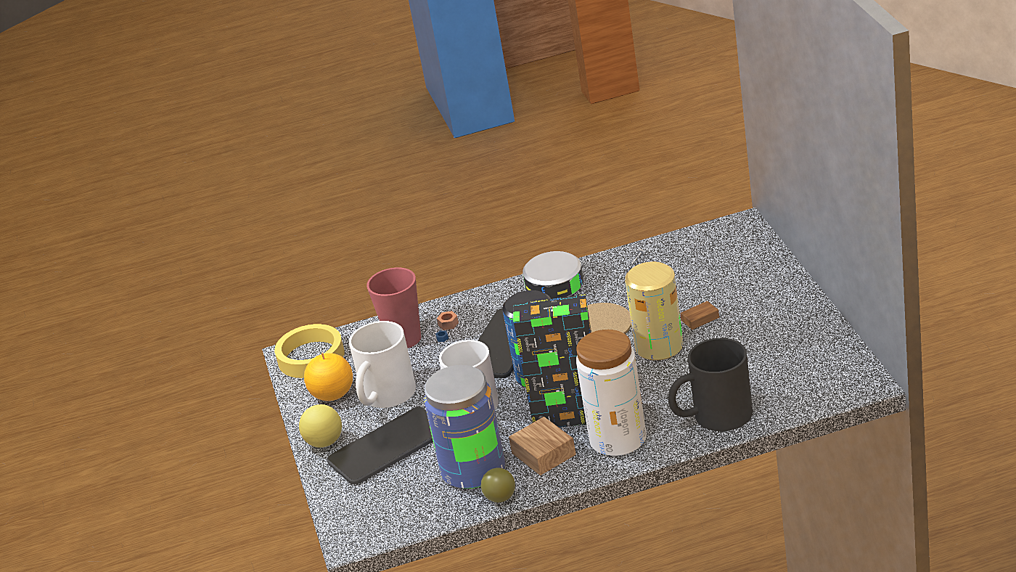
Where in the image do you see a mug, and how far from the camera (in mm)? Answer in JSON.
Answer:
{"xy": [382, 364], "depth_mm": 2462}

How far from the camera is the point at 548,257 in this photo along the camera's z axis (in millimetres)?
2684

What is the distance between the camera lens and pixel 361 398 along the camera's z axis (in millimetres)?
2454

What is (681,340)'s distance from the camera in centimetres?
249.9

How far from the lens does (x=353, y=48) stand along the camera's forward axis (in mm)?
5349

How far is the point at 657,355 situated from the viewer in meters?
2.485

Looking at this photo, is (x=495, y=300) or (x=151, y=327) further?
(x=151, y=327)

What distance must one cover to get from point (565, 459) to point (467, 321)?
36.4 cm

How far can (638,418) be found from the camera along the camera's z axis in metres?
2.319

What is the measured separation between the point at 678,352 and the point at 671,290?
10.0cm

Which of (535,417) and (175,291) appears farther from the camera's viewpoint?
(175,291)

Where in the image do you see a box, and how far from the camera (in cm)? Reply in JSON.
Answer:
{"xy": [552, 356], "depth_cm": 234.3}

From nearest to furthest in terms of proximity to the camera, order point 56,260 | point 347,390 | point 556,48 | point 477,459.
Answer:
point 477,459 < point 347,390 < point 56,260 < point 556,48

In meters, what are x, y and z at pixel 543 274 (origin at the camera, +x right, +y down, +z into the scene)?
(0.051, -0.016, 2.648)

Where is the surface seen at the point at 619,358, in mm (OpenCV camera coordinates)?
(136, 88, 2258)

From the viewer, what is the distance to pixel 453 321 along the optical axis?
8.626 ft

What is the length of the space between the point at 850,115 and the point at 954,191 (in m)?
2.053

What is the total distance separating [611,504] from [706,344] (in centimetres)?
120.9

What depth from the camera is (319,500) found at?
236.0 cm
